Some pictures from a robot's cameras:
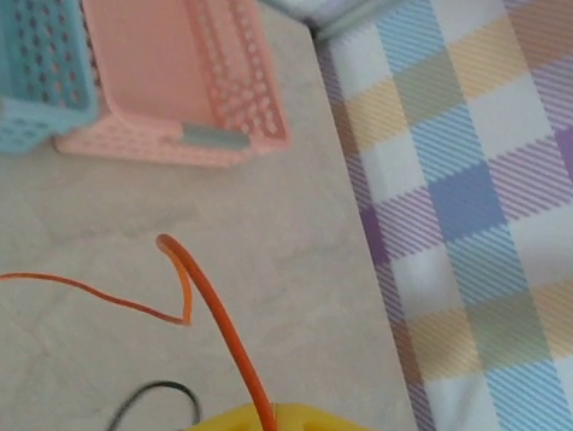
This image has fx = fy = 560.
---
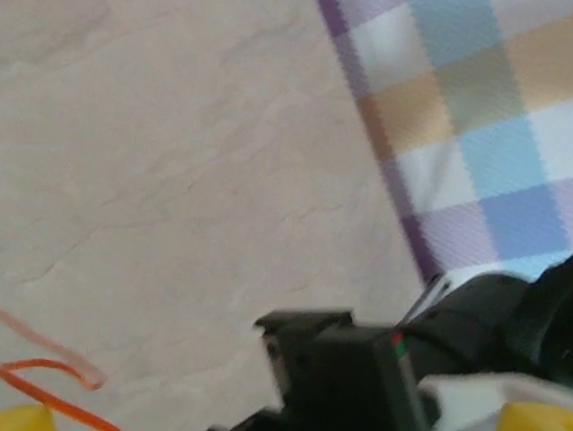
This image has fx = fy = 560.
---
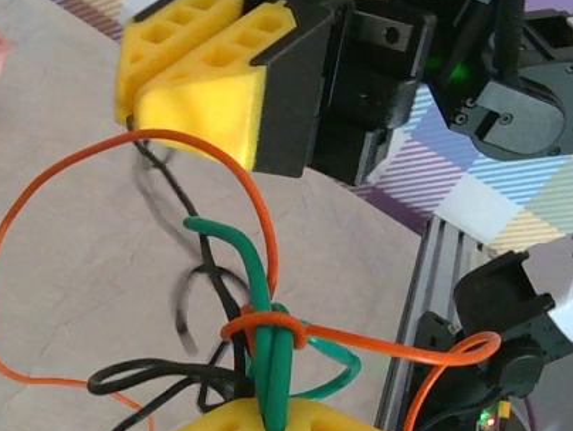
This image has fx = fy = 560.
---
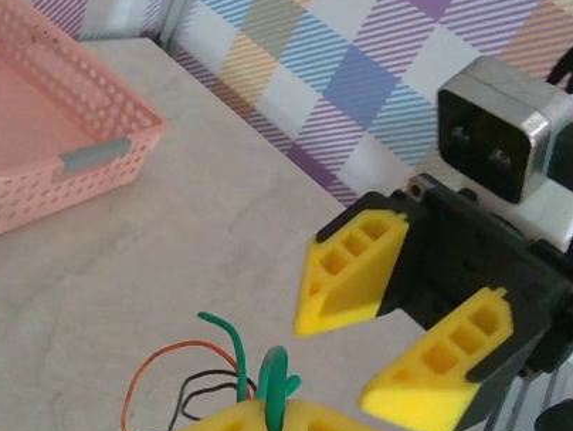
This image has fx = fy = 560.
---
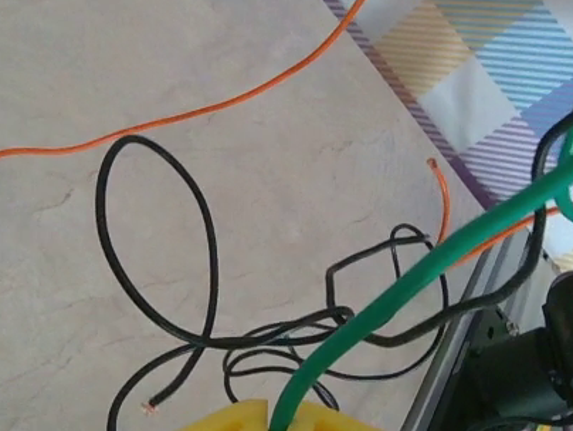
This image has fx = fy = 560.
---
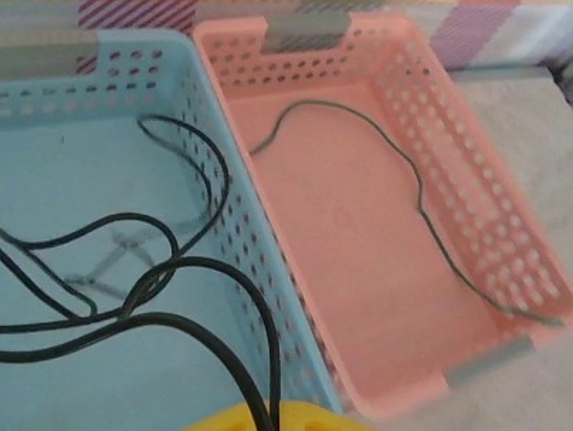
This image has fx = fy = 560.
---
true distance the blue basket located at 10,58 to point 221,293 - 20.6 cm.
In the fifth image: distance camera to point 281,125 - 45.3 cm.
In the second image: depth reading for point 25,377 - 31.7 cm.
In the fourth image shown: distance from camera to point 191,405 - 43.6 cm.
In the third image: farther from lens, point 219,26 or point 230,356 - Point 230,356.
